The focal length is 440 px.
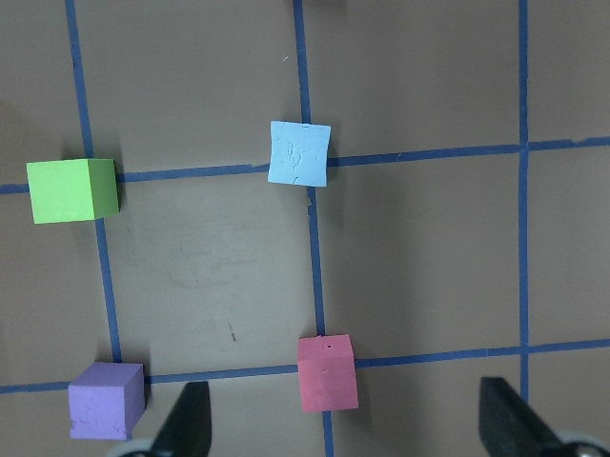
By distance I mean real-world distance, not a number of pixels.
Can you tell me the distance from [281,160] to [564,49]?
1.092ft

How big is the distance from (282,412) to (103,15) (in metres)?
0.491

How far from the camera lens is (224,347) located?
0.520 m

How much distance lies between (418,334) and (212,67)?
38.4 centimetres

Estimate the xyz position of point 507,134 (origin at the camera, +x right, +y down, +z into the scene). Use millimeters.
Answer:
(221, -104, 490)

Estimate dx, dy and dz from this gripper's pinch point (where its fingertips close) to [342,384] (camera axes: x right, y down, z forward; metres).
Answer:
(0.024, 0.109, 0.311)

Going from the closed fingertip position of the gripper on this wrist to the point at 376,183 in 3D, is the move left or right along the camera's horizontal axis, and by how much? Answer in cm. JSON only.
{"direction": "right", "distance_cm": 6.4}

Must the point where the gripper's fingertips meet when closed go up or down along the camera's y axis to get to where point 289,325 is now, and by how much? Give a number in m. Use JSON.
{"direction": "down", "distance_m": 0.056}

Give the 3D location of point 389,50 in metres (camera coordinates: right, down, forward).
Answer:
(0.086, -0.191, 0.475)

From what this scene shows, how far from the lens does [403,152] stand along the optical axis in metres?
0.491

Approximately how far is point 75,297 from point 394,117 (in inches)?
16.38

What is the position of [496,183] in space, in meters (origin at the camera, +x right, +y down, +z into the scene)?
(0.211, -0.050, 0.498)

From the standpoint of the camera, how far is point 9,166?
19.10 inches

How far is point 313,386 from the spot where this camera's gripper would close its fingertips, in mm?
330

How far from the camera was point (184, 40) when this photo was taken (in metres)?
0.470

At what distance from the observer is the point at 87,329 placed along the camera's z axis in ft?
1.688

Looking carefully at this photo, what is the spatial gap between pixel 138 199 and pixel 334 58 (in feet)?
0.871

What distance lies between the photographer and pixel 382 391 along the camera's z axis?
53.2 centimetres

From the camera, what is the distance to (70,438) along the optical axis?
1.754ft

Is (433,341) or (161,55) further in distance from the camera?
(433,341)

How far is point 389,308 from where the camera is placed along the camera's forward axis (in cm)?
51.7

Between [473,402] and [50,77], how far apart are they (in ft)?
2.006

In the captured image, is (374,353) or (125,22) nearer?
(125,22)

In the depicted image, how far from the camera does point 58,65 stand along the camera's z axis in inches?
18.53

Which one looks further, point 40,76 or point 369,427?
point 369,427
